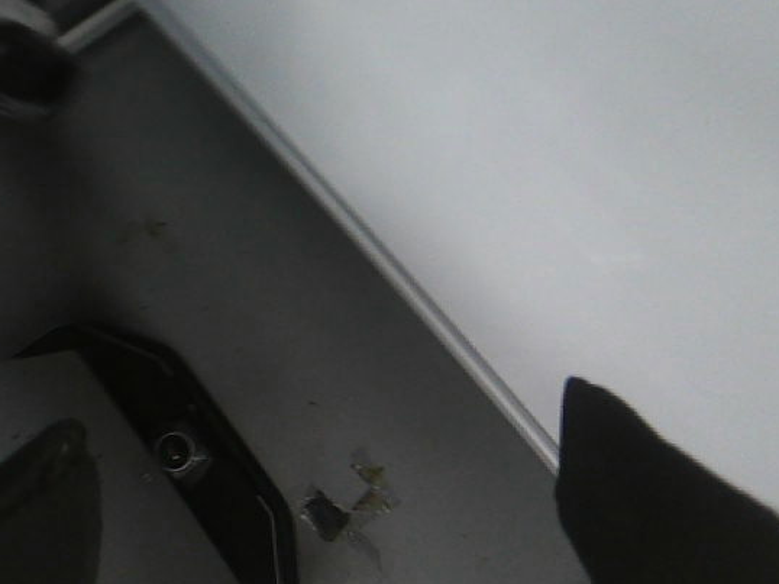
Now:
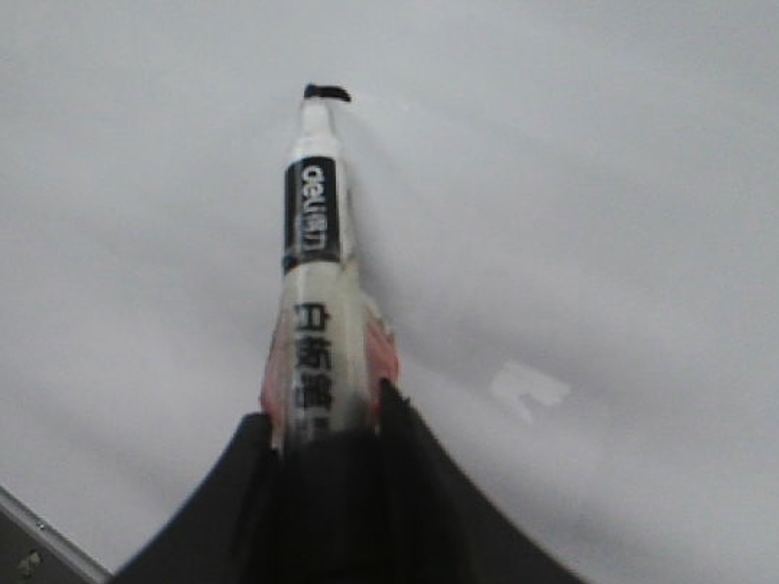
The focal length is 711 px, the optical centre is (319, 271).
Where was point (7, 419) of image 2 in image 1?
[279, 25]
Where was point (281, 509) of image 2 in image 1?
on the gripper
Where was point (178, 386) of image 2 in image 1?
[443, 7]
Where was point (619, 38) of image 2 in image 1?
out of view
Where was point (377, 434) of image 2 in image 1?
on the gripper
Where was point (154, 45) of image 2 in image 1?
out of view
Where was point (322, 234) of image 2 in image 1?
out of view
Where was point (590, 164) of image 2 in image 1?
out of view
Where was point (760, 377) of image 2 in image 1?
out of view
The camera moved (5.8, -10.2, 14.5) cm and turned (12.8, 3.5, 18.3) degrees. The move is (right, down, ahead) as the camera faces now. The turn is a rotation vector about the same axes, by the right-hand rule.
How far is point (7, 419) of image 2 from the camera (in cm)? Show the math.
In image 1: (279, 25)
Lens distortion: small
Without the rotation = (279, 25) rotated by (-12.8, -3.5, -18.3) degrees = (191, 219)
Shift in y = 219 - 419 = -200 px
Pixels from centre = 219 - 271 = -52 px
Depth = (focal length * move down - pixels from centre * move ahead) / shift = (711 * (-10.2) - (-52) * 14.5) / (-200) = (-7252.2 - (-754)) / (-200) = -6498.2 / (-200) = 32.5 cm
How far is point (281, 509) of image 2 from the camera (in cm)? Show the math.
In image 1: it moves with the camera, so can't triangulate
Depth by eye ≈ 8.7 cm
